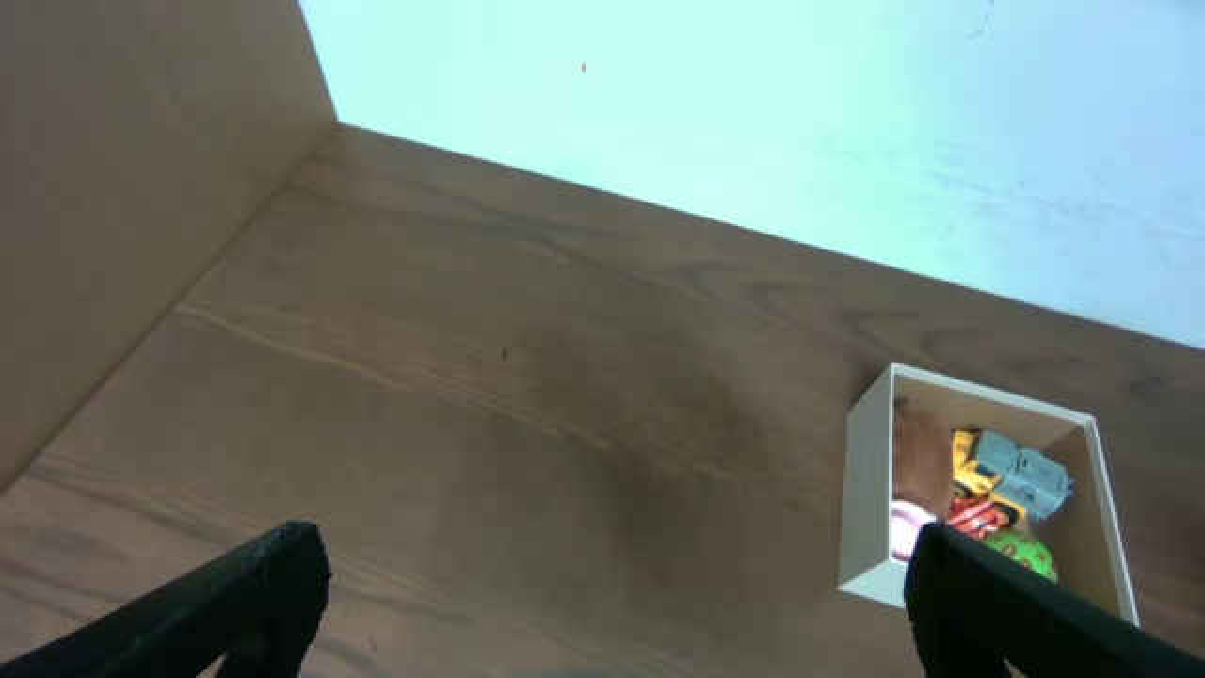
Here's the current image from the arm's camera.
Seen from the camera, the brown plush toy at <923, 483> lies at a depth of 532 millimeters.
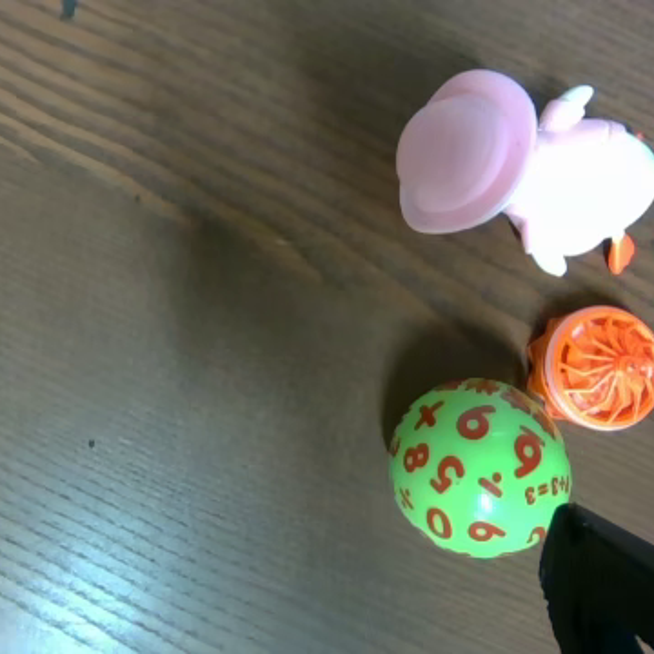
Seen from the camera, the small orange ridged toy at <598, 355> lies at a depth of 244 millimeters.
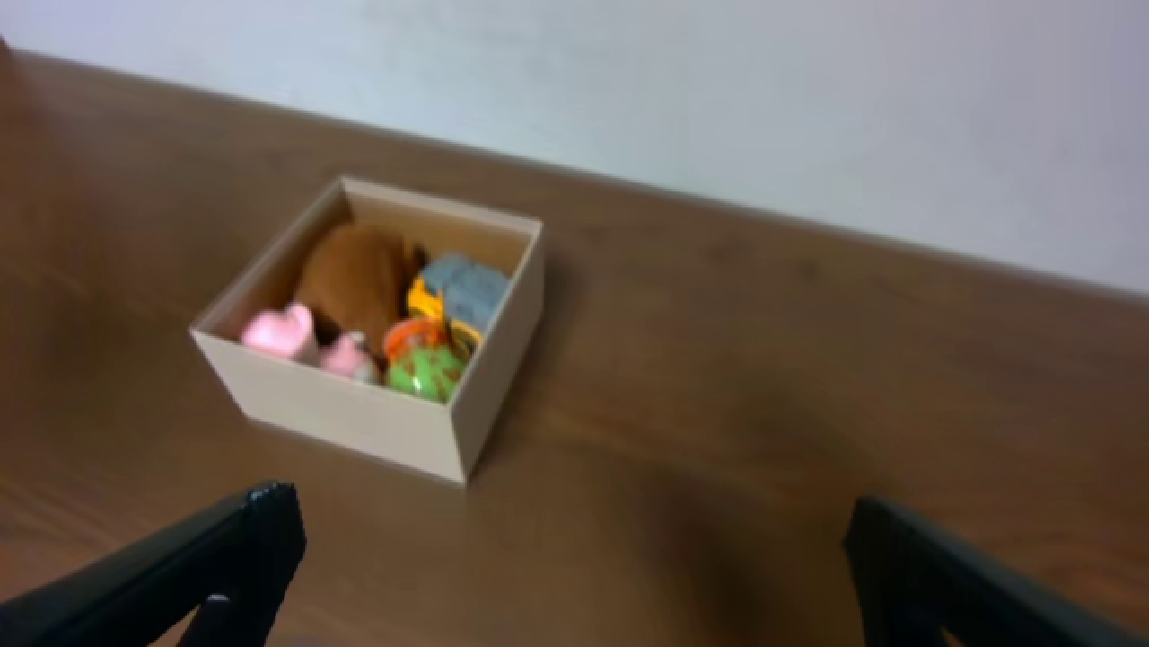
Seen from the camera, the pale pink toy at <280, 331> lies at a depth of 411 millimeters.
